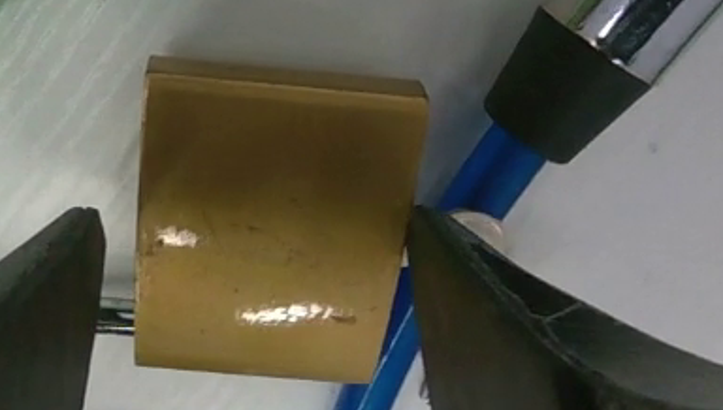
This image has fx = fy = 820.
The distance between the lens and the surface at 377,322 is 0.166 m.
From the lens, the surface at 509,200 is about 0.166 m away.
The estimated depth of the surface at 226,61 from the camera is 0.150 m.
From the lens, the surface at 275,42 is about 0.151 m away.
The direct distance between the surface at 509,200 and the surface at 377,322 works out to 0.036 m.
The image puts the surface at 89,61 at a depth of 0.145 m.
The surface at 626,236 is at a depth of 0.194 m.
The distance from the camera to the surface at 450,205 is 0.168 m.
